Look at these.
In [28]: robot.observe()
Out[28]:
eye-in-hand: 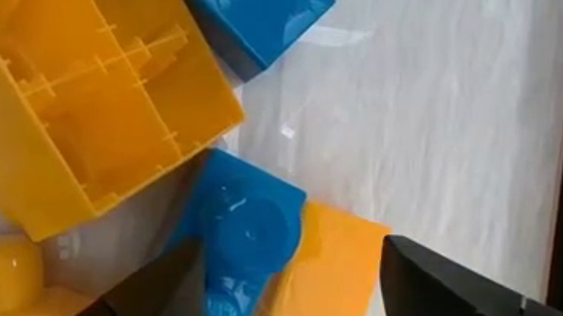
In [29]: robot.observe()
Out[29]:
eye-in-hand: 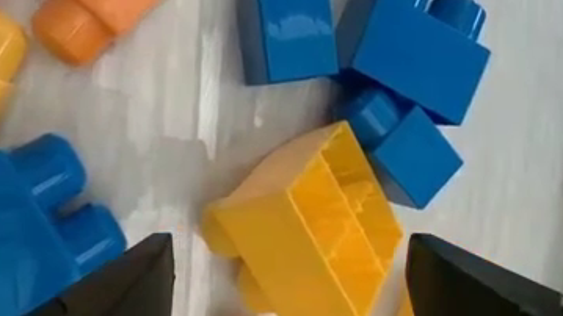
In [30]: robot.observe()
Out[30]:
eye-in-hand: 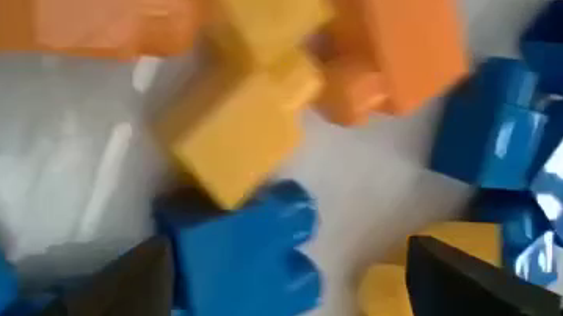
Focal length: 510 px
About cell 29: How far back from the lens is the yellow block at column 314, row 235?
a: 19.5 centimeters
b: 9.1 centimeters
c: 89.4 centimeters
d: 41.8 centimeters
a
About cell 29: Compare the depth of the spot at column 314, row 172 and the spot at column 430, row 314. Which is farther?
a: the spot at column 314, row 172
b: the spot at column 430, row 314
a
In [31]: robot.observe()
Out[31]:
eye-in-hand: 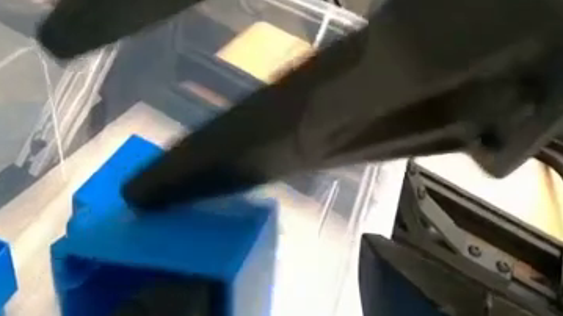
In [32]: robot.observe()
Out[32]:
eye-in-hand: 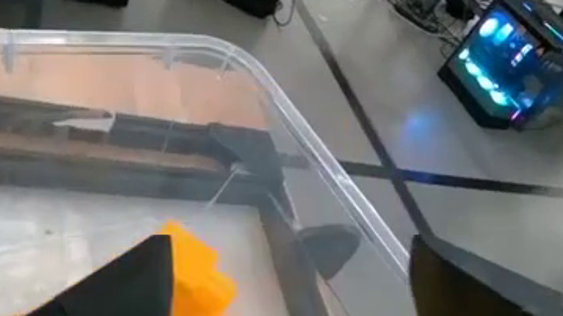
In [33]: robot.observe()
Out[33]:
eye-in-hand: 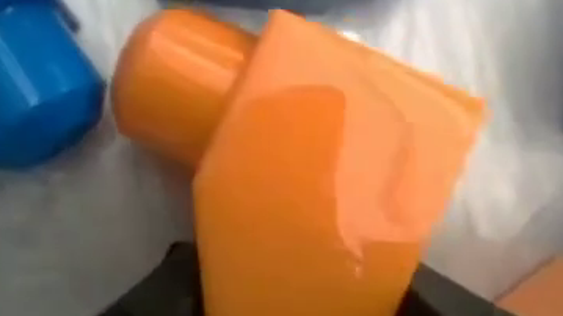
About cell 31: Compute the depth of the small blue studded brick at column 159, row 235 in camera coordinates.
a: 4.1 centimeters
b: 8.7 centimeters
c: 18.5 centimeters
b
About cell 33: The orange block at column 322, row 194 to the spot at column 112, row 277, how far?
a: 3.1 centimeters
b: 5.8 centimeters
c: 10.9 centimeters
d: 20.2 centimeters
b
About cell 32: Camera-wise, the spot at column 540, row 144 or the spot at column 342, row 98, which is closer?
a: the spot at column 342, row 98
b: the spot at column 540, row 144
a
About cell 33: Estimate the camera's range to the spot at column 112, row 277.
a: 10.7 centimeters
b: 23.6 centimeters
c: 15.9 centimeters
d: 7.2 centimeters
a
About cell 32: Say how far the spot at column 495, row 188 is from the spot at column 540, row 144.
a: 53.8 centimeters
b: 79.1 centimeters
b
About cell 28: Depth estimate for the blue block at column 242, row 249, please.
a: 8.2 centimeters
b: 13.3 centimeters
b
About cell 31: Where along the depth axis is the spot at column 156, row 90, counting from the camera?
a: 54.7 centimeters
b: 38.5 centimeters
b
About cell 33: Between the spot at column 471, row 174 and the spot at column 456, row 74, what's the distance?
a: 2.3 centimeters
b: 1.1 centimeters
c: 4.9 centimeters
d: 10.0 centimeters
a
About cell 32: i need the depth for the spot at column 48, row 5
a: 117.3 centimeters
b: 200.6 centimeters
b
